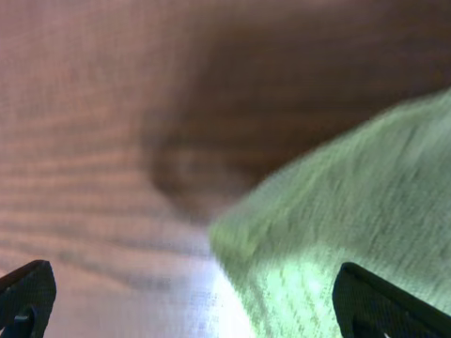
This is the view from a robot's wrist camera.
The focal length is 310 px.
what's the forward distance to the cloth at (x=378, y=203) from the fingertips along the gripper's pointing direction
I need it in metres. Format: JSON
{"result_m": 0.022}

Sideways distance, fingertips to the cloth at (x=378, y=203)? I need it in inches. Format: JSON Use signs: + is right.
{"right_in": 2.7}

